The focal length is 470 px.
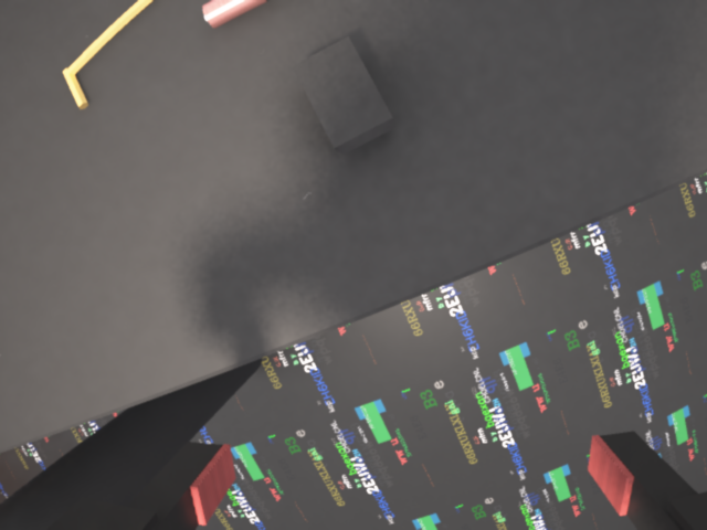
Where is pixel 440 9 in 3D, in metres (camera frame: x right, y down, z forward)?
(0.029, -0.091, 0.149)

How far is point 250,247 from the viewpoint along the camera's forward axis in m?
0.168

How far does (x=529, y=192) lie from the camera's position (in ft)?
0.501

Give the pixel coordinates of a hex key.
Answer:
(96,48)

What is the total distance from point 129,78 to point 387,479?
928 mm

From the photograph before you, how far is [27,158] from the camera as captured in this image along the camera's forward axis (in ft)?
0.586

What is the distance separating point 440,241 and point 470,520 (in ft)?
3.164

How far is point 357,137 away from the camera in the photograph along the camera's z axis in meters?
0.142

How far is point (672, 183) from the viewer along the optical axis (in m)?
0.144

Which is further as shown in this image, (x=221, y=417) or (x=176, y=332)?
(x=221, y=417)

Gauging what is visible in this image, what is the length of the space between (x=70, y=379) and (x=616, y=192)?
0.243 m

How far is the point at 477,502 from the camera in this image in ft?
2.946

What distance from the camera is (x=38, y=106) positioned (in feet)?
0.574

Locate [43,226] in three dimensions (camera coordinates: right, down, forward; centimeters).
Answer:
(-14.0, -1.7, 18.1)

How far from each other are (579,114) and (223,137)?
0.128 metres

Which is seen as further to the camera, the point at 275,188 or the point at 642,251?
the point at 642,251

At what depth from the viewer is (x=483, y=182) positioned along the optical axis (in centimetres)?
15.5
